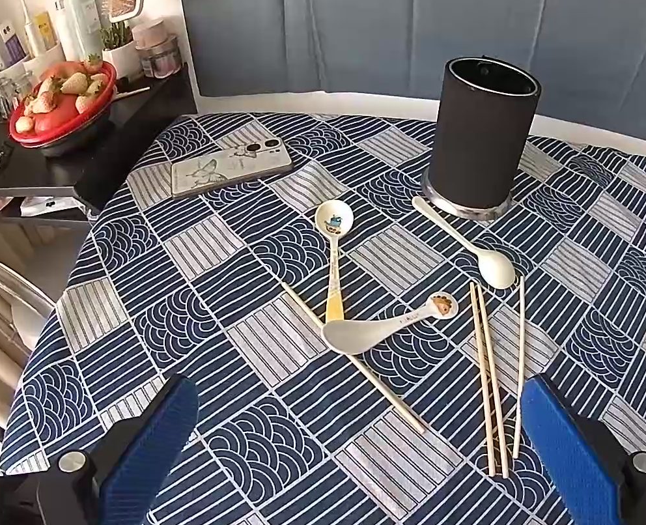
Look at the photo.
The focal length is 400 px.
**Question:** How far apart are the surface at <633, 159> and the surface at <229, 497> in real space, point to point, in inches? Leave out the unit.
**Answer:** 29.9

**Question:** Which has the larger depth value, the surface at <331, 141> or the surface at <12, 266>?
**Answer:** surface at <12, 266>

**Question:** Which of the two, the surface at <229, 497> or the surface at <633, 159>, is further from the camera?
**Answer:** surface at <633, 159>

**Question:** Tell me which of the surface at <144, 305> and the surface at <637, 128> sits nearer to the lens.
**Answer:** surface at <144, 305>

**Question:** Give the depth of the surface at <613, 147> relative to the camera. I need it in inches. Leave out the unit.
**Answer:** 23.3

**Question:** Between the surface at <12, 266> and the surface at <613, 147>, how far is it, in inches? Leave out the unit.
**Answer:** 58.1

